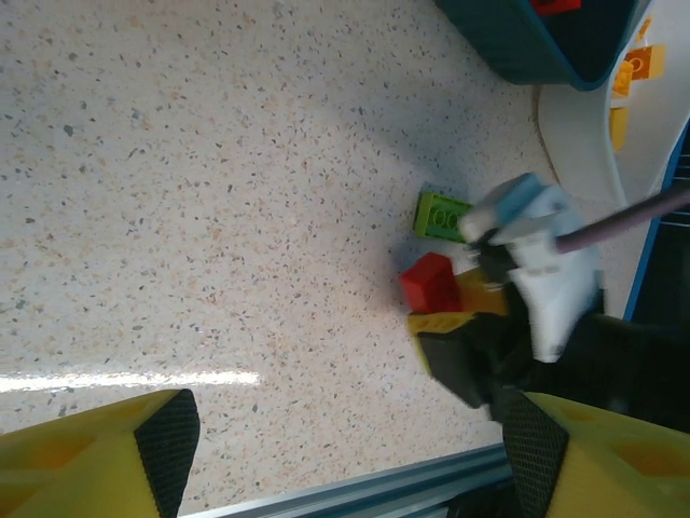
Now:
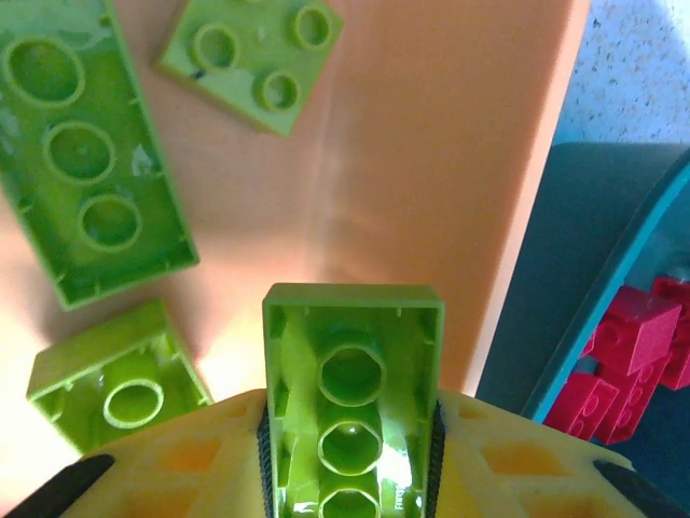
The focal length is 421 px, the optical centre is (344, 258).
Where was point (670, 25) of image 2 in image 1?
out of view
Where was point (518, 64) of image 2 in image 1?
out of view
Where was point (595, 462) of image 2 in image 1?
on the gripper
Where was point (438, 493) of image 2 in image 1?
on the gripper
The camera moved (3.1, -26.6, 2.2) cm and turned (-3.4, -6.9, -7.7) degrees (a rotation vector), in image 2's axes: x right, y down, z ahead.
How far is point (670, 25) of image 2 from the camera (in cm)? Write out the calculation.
Match in image 1: out of view, so can't triangulate
Depth ≈ 19.3 cm
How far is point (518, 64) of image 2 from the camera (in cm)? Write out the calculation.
Match in image 1: out of view, so can't triangulate
Depth ≈ 8.4 cm
